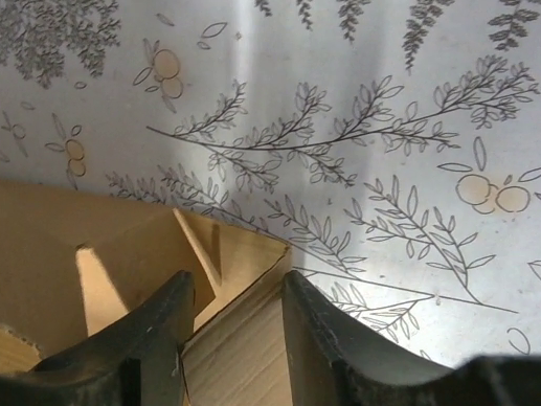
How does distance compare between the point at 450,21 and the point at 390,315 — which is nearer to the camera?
the point at 450,21

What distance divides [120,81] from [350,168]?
0.09 m

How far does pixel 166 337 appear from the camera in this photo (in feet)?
0.31

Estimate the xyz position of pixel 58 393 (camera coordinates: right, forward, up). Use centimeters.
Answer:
(-2.1, 4.2, -1.9)

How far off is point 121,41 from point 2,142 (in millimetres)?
88

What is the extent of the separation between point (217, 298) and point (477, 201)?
103 millimetres

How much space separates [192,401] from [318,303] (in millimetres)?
50

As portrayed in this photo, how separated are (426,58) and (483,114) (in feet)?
0.07

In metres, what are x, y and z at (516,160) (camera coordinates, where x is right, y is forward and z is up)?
(0.067, 0.128, 0.011)

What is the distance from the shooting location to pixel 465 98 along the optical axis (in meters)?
0.13

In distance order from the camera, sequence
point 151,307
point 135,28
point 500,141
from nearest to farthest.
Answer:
point 151,307 → point 500,141 → point 135,28

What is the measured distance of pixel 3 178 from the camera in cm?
21.0

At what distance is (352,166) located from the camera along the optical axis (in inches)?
5.71

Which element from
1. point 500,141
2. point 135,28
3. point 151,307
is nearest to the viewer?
point 151,307

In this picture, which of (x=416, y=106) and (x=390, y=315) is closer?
(x=416, y=106)

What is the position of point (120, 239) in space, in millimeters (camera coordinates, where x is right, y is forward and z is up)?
(-51, 151, -12)

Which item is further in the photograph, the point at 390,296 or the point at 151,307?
the point at 390,296

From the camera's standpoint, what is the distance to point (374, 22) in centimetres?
12.6

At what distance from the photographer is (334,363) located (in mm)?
71

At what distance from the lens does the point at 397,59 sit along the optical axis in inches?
5.05

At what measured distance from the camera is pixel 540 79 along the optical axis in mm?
118

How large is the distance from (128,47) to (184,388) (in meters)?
0.11

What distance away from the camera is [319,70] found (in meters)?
0.14
